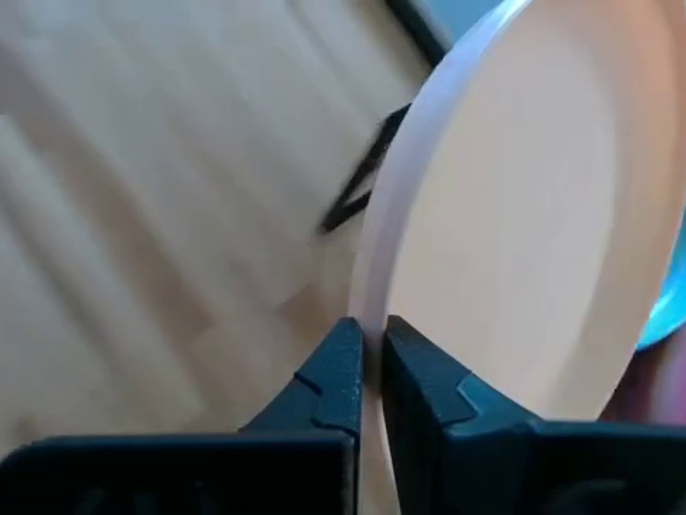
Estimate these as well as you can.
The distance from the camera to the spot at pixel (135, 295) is 354 mm.
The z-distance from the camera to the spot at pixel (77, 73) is 376 mm.
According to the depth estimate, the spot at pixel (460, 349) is 138 mm from the camera.
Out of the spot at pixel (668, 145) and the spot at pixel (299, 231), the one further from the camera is the spot at pixel (299, 231).
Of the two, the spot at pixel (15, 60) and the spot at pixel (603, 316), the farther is the spot at pixel (15, 60).
